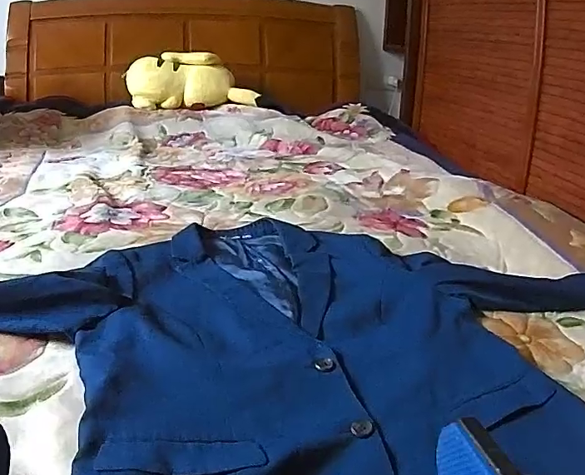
closer: the blazer at column 269, row 429 or the spot at pixel column 77, row 146: the blazer at column 269, row 429
viewer distance to the spot at pixel column 106, row 220: 84 cm
the spot at pixel column 320, row 75 distance from viewpoint: 204 cm
